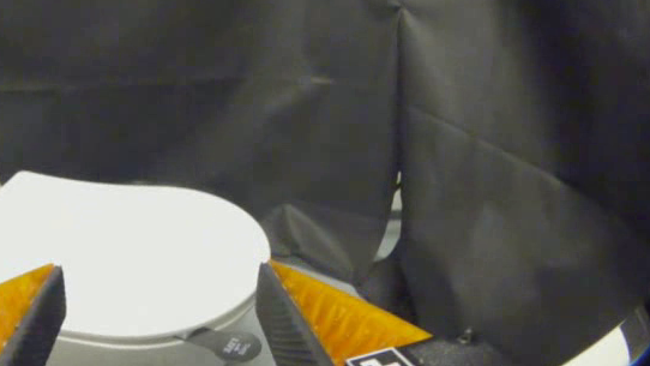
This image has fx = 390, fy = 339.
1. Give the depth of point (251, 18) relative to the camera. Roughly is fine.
89 cm.
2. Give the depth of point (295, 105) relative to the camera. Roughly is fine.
101 cm.
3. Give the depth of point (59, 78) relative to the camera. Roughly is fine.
81 cm.
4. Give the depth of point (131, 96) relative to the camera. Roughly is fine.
90 cm.
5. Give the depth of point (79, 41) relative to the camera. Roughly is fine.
77 cm.
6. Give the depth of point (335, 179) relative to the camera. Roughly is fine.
108 cm.
